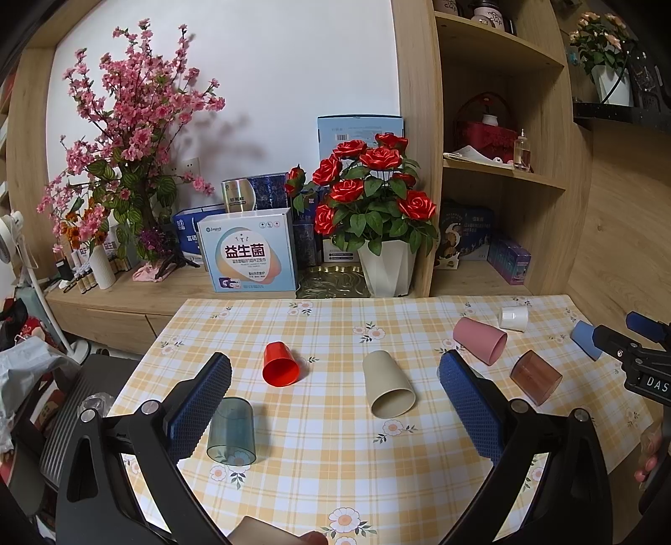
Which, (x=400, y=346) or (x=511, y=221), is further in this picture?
(x=511, y=221)

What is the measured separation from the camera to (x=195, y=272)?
0.91m

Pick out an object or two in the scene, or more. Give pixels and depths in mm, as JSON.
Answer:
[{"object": "red cup", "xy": [280, 364], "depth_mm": 456}, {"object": "cream cup", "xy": [388, 390], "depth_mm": 335}, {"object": "grey cup", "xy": [232, 431], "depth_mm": 285}, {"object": "bench", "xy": [336, 474], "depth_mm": 283}]

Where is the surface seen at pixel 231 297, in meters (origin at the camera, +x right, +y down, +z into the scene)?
(-0.317, 0.056, 0.755)

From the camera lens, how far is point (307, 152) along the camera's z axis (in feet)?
2.73

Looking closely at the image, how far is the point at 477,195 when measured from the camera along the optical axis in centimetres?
83.8

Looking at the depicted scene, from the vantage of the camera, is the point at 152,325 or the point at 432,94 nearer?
the point at 432,94

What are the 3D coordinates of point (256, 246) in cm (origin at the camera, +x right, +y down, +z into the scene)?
(-21.8, -9.0, 69.8)

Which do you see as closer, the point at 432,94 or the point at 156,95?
the point at 432,94

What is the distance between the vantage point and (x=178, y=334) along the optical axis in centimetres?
54.9

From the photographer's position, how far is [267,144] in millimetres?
820

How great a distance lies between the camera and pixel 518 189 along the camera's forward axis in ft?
2.32

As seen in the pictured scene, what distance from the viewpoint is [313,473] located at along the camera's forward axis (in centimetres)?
28.5

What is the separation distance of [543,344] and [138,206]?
1368 mm

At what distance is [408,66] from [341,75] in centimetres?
25.6

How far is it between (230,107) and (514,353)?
115.6cm

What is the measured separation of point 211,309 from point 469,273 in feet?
2.69

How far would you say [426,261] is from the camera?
605mm
